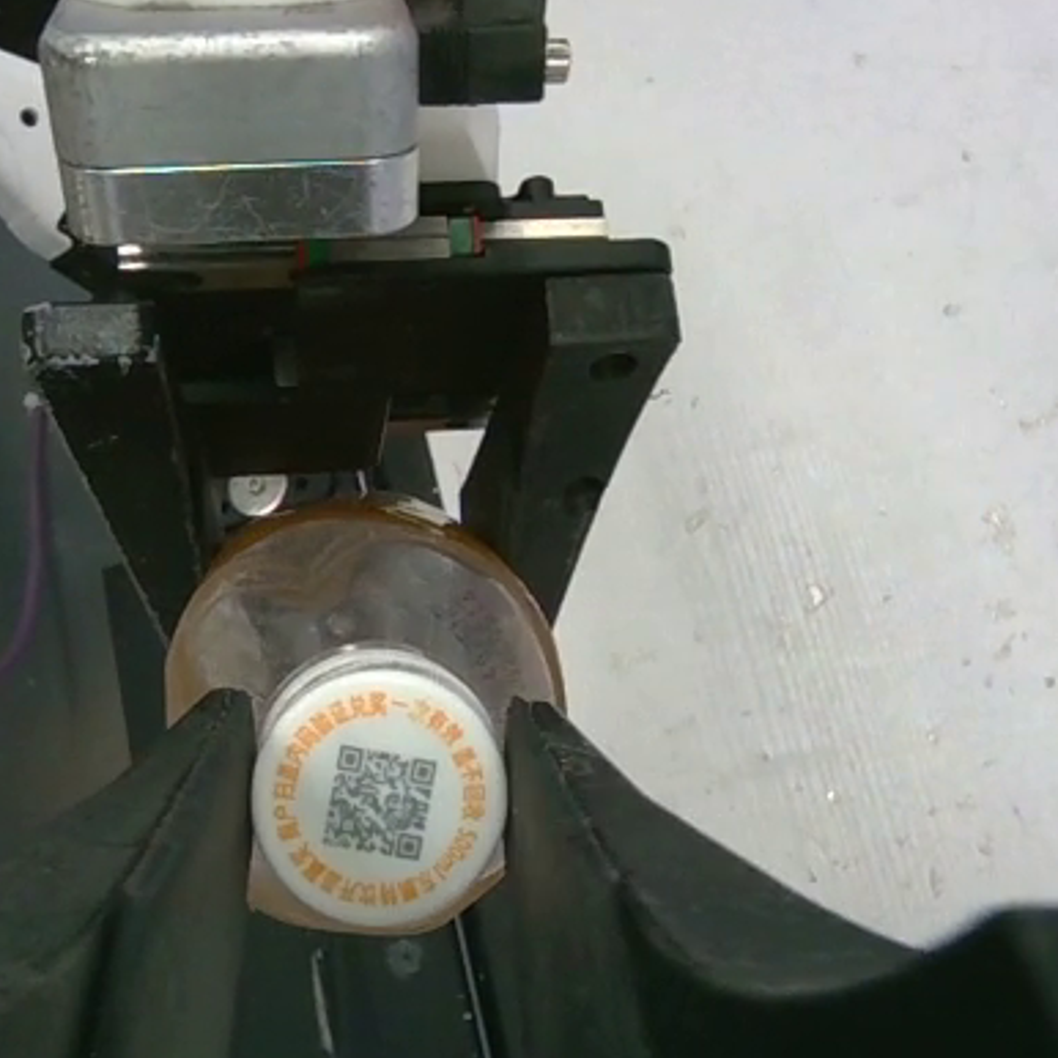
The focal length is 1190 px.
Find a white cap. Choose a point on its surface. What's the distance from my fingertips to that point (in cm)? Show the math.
Where the fingertips would meet: pixel (375, 720), depth ~ 14.9 cm
White cap: pixel (379, 766), depth ~ 12.9 cm
Ahead = object depth - fingertip depth = 12.9 - 14.9 = -2.0 cm
Right of the fingertips ~ 0.1 cm
Down from the fingertips ~ 0.3 cm
Total distance = sqrt(ahead**2 + right**2 + down**2) = sqrt((-2.0)**2 + 0.1**2 + 0.3**2) = 2.0 cm
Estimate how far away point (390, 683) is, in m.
0.129
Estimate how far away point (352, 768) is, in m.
0.128
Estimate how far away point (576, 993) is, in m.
0.092
